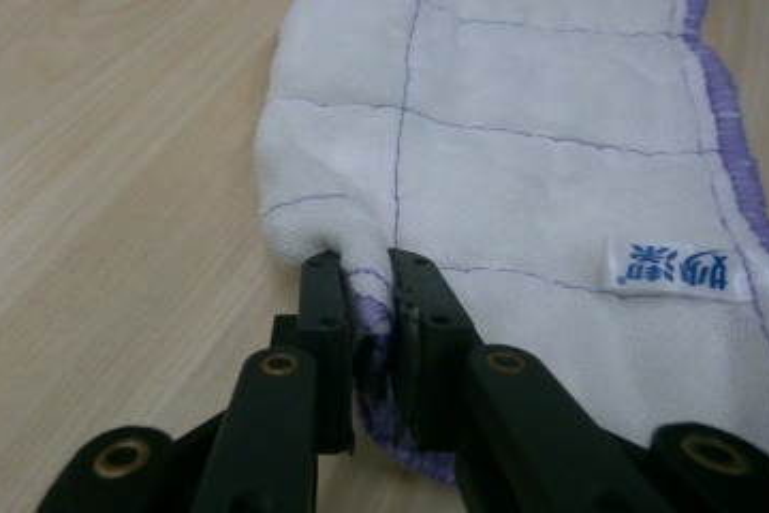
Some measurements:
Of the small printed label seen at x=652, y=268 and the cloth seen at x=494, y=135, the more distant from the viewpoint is the cloth.
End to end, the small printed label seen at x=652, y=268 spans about 2.7 centimeters.
